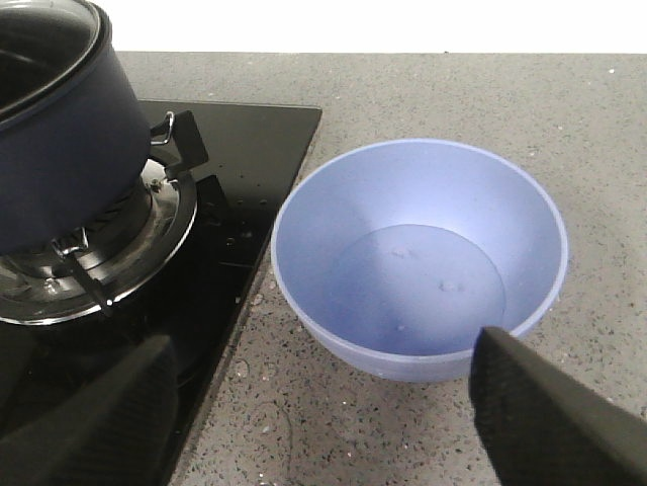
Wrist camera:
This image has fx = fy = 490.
**Camera distance of the surface at (189, 330)? (Unit: cm) Reply in plain English.**
The surface at (189, 330) appears at a camera distance of 31.7 cm.

**Camera distance of the surface at (549, 24)? (Unit: cm) Reply in plain English.**
The surface at (549, 24) appears at a camera distance of 46.5 cm.

**Camera distance of the surface at (614, 28)? (Unit: cm) Reply in plain English.**
The surface at (614, 28) appears at a camera distance of 45.4 cm.

**Camera distance of the surface at (631, 419)? (Unit: cm) Reply in plain English.**
The surface at (631, 419) appears at a camera distance of 7.6 cm.

**Camera distance of the surface at (551, 93)? (Unit: cm) Reply in plain English.**
The surface at (551, 93) appears at a camera distance of 43.3 cm.

**Camera distance of the surface at (52, 162)? (Unit: cm) Reply in plain English.**
The surface at (52, 162) appears at a camera distance of 26.7 cm.

**Depth reading at the surface at (476, 272)? (Unit: cm) Reply in plain English.**
Relative to the camera, the surface at (476, 272) sits at a depth of 30.4 cm.

